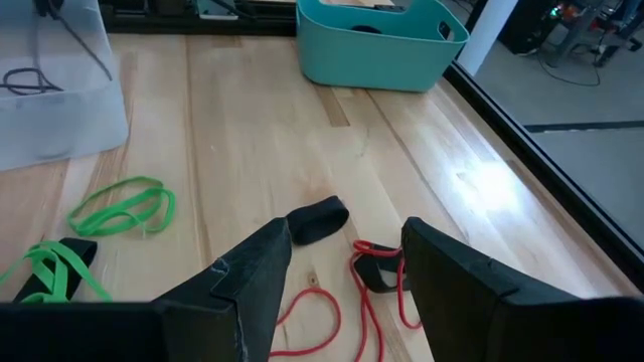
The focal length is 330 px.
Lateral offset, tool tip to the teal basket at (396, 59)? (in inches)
Right 3.0 in
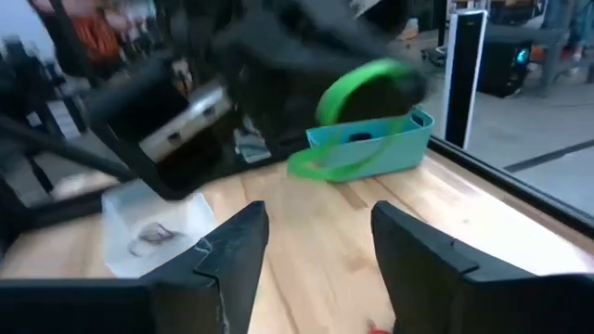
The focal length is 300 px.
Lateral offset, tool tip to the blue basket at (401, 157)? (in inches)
Right 6.3 in
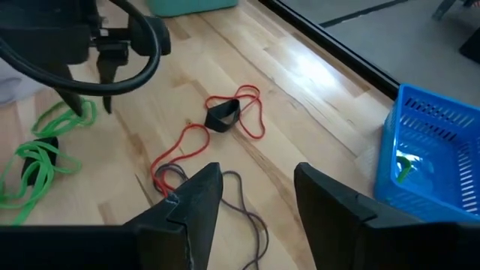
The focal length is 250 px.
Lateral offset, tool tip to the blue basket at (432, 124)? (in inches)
Right 9.3 in
